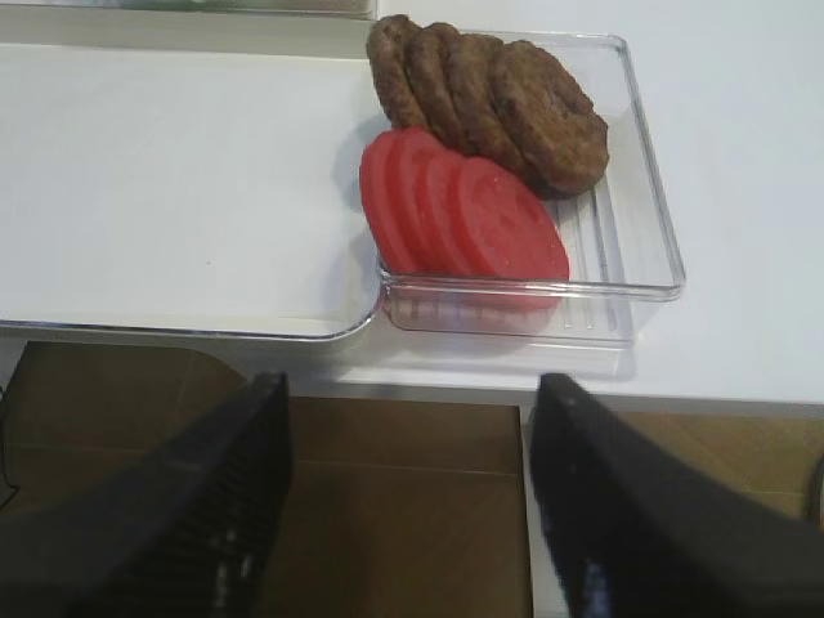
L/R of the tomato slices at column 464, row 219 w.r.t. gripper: Right
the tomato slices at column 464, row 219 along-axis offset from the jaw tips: 15.9cm
